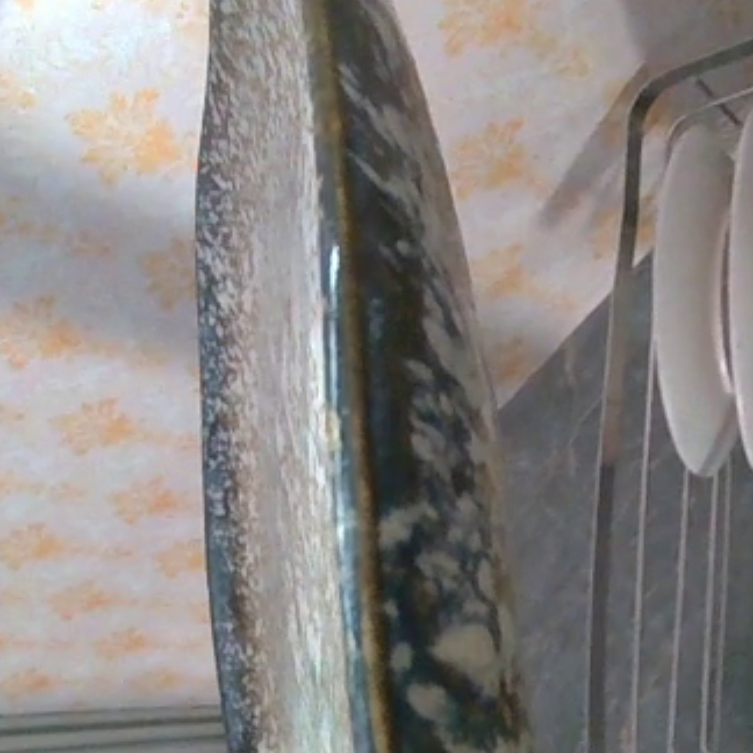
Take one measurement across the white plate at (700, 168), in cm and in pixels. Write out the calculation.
True size ≈ 16.5 cm
Opposite edges: (689, 131), (698, 475)
Size in the image = √((698 − 689)² + (475 − 131)²) = 344 px
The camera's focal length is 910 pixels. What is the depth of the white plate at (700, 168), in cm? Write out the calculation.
Distance from the camera = focal length × true size ÷ size in the image = 910 × 16.5 ÷ 344 = 43.6 cm
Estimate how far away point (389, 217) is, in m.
0.067
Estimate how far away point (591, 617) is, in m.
0.623
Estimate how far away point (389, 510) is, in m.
0.061
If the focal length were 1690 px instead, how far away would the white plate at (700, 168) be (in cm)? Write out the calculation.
Distance from the camera = focal length × true size ÷ size in the image = 1690 × 16.5 ÷ 344 = 81.1 cm
